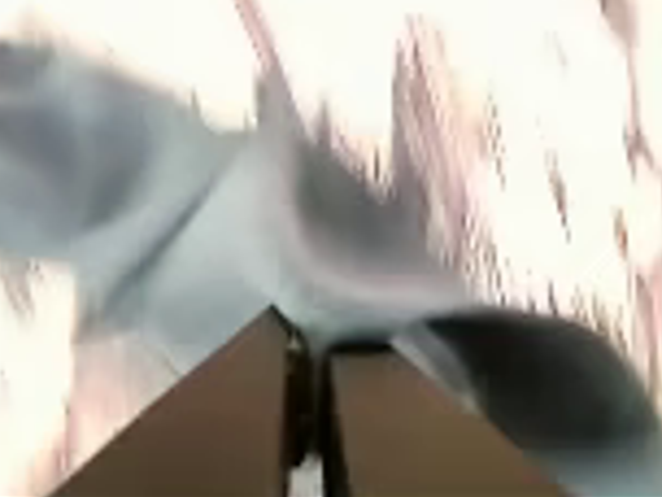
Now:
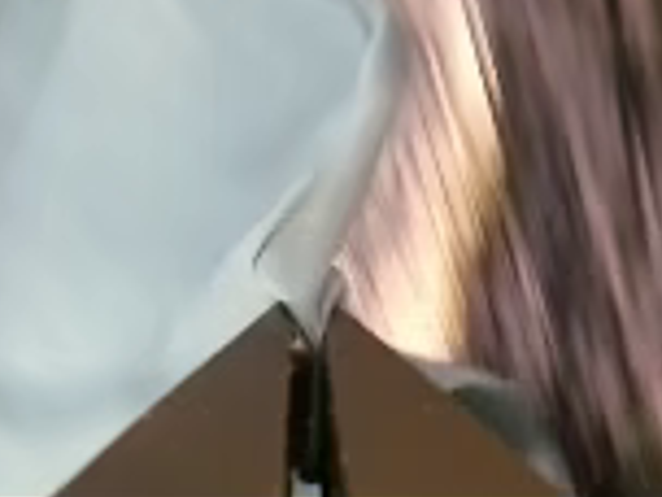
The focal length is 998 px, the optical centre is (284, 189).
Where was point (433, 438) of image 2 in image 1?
on the gripper
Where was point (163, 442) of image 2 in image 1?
on the gripper
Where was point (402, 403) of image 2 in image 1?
on the gripper
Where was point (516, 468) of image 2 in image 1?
on the gripper
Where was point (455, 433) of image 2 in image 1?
on the gripper
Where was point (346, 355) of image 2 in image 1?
on the gripper
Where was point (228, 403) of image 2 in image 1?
on the gripper
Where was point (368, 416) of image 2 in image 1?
on the gripper
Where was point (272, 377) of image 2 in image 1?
on the gripper
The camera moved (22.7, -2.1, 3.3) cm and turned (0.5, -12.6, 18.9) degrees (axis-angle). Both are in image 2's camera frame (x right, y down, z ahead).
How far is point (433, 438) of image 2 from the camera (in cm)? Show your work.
Match in image 1: it moves with the camera, so can't triangulate
Depth ≈ 11.2 cm
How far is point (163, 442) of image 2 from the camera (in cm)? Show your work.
Match in image 1: it moves with the camera, so can't triangulate
Depth ≈ 11.0 cm
